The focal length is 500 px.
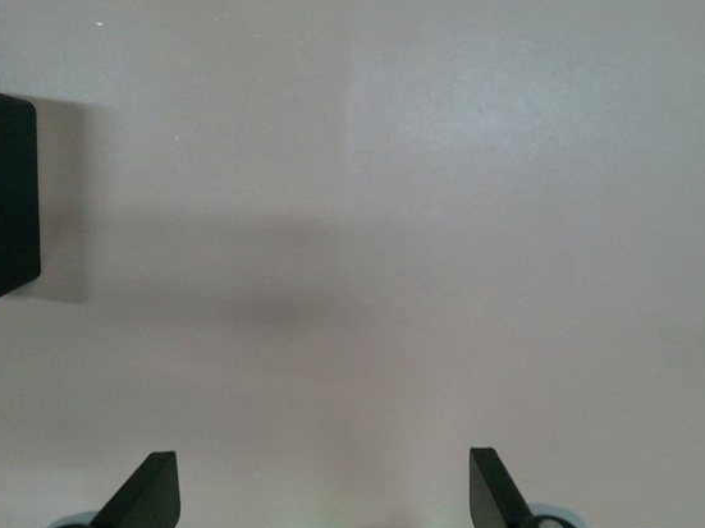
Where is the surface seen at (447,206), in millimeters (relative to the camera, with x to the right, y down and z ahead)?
(113, -68, 592)

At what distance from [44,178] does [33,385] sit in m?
0.292

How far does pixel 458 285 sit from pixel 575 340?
0.539 ft

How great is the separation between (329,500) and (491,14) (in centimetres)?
65.4

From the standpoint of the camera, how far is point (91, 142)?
23.91 inches

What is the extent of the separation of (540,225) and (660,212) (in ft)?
0.456

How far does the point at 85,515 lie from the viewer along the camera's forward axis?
0.727 meters

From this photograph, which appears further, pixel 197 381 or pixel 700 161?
pixel 197 381

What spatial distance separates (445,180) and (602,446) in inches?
16.16

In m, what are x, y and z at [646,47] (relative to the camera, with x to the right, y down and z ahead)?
(0.322, -0.237, 0.540)

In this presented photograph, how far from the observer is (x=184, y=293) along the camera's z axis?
0.641 metres

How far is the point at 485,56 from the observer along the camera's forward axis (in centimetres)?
55.5

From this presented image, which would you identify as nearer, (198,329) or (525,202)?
(525,202)

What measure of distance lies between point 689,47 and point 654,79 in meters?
0.045

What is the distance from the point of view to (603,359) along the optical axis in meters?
0.617

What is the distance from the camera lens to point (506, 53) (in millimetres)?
552

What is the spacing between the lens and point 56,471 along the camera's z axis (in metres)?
0.714

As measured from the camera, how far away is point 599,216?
0.581 meters

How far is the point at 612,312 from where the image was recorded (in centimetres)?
60.4

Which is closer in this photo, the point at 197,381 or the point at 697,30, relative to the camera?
the point at 697,30

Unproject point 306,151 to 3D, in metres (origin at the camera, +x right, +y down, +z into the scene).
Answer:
(-0.054, -0.133, 0.591)
